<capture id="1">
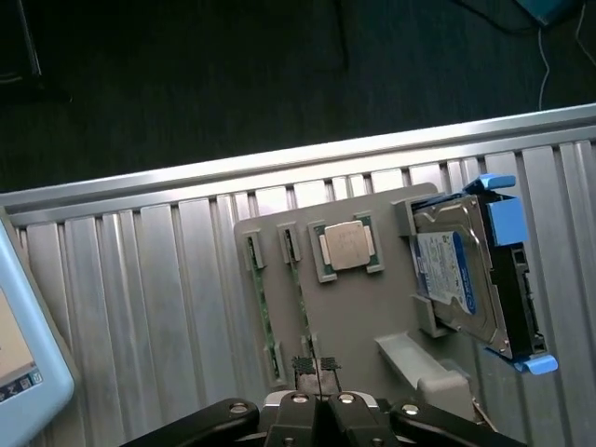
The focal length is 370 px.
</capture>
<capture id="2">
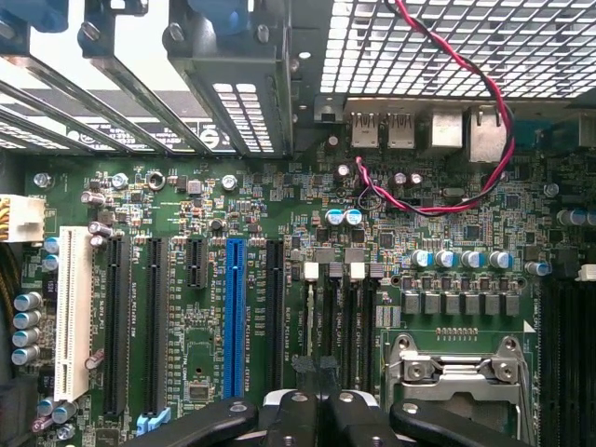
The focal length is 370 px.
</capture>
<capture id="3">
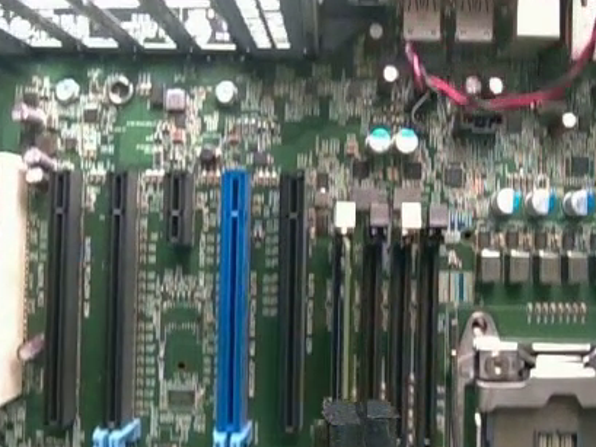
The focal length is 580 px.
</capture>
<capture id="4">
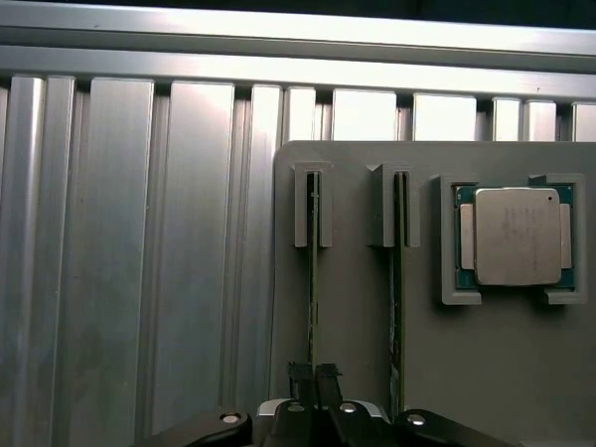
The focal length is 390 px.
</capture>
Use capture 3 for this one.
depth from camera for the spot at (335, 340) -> 20.9 cm
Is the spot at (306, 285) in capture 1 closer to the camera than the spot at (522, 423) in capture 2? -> No
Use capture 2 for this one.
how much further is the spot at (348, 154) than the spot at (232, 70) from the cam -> 10.2 cm
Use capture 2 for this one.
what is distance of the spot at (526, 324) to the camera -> 19.3 cm
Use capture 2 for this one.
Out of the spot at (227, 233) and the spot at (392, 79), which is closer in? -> The spot at (392, 79)
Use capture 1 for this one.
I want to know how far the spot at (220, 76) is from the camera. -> 123.7 cm
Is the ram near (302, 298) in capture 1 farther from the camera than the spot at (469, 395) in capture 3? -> Yes
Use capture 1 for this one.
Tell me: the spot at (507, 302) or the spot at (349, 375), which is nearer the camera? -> The spot at (507, 302)
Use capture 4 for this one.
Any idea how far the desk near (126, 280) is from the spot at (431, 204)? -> 15.0 cm
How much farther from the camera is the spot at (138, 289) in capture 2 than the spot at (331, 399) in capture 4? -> 8.8 cm
